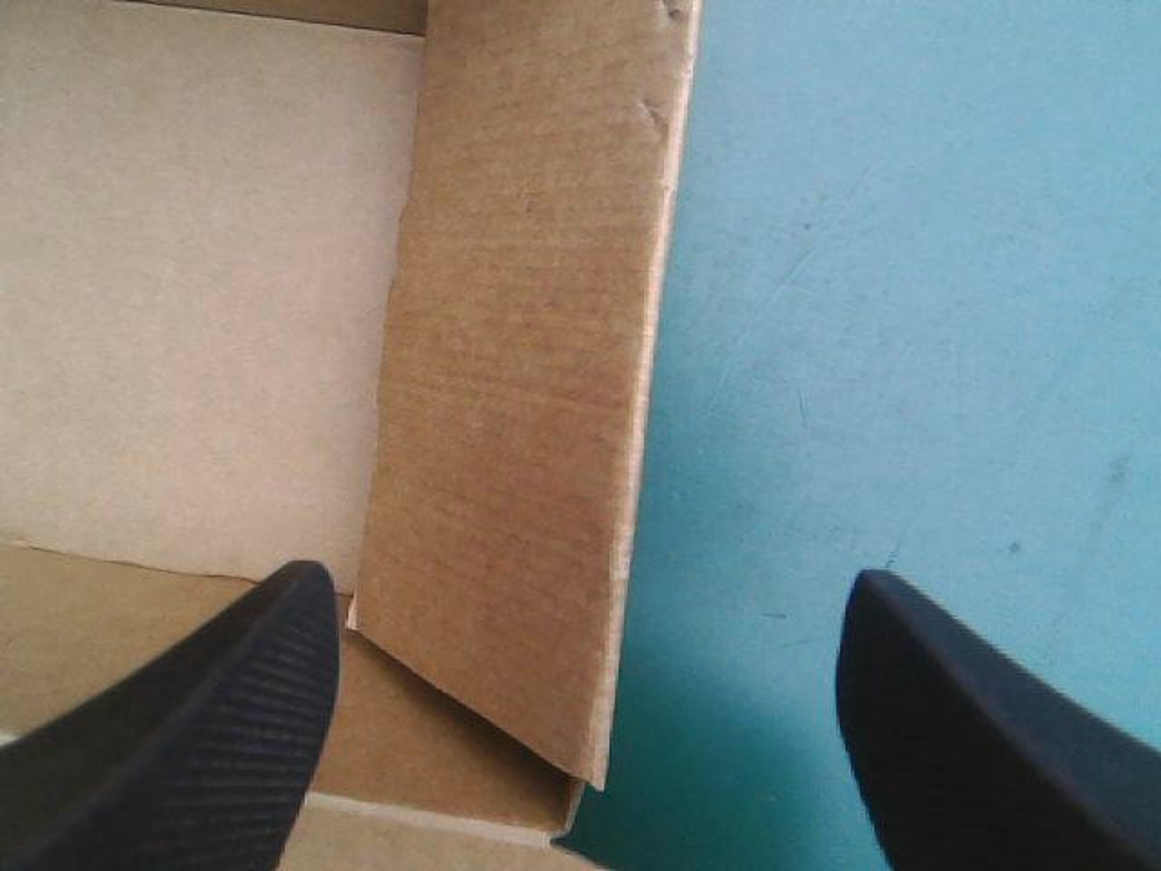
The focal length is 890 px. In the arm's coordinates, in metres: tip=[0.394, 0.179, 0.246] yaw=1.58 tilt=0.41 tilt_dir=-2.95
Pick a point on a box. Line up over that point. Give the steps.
Box: at (211, 171)
Spot straight below the gripper: (602, 573)
Error right in the image ≈ -0.127 m
Error up in the image ≈ 0.103 m
Image right, in the arm's axes = (cos(yaw), sin(yaw)) = (cos(1.58), sin(1.58)) = (-0.009, 1.000)
Image up, in the arm's axes = (-sin(yaw), cos(yaw)) = (-1.000, -0.009)
Move = error right · image right + error up · image up = -0.127 · (-0.009, 1.000) + 0.103 · (-1.000, -0.009) = (-0.102, -0.128) m
New position = tip + move = (0.394, 0.179) + (-0.102, -0.128) = (0.292, 0.051) m
Length of the move = √((-0.102)² + (-0.128)²) = 0.164 m
Lined up before the move (within 0.02 m)? 0.164 ≥ 0.02, so no
